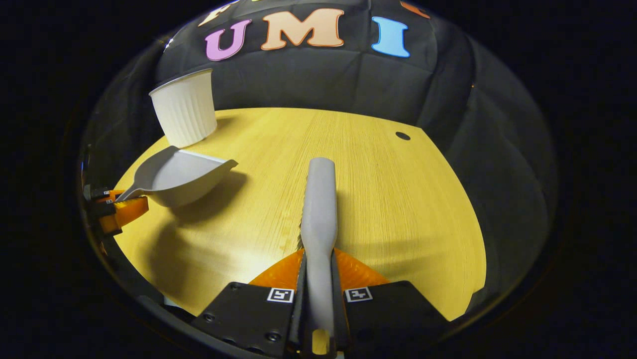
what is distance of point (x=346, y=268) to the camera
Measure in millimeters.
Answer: about 96 millimeters
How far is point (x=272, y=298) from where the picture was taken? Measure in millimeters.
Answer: about 57 millimeters
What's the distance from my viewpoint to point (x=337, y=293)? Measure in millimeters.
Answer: about 69 millimeters
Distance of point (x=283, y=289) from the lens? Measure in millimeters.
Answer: about 66 millimeters
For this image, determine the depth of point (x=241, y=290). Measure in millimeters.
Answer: about 59 millimeters
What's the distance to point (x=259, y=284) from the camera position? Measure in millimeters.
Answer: about 73 millimeters
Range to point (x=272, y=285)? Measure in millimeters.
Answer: about 74 millimeters
